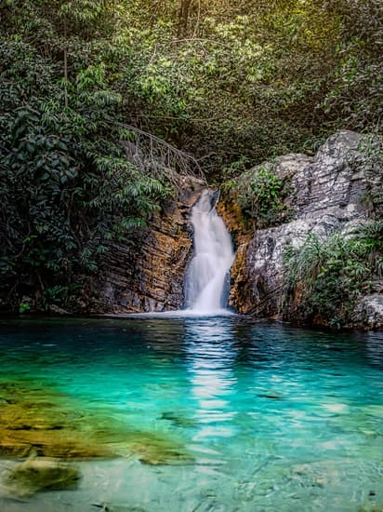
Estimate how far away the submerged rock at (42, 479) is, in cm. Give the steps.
Opposite edges: (4, 481), (78, 470)
Real size ≈ 32.5 cm
Size in the image = √((78 - 4)² + (481 - 470)²) = 75 px
Focal length ≈ 510 px
Depth = focal length · real size / size in the image = 510 · 32.5 / 75 = 221.0 cm
